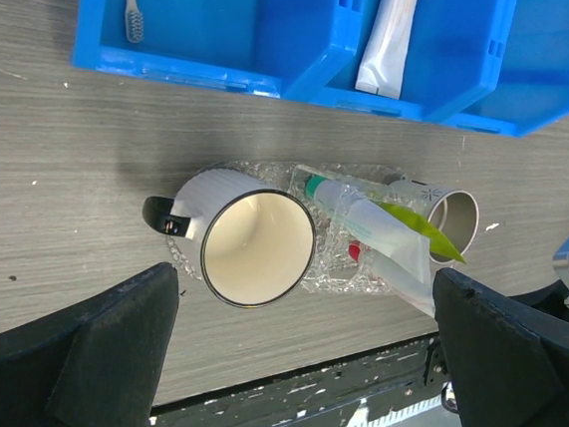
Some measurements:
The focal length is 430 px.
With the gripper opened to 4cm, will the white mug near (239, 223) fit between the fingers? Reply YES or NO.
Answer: NO
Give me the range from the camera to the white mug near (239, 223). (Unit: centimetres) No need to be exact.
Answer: 40cm, roughly.
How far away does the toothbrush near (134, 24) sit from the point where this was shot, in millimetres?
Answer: The depth is 304mm.
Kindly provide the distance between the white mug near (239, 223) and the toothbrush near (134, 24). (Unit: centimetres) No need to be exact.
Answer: Around 18cm, point to point.
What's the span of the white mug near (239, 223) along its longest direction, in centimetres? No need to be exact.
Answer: About 12cm.
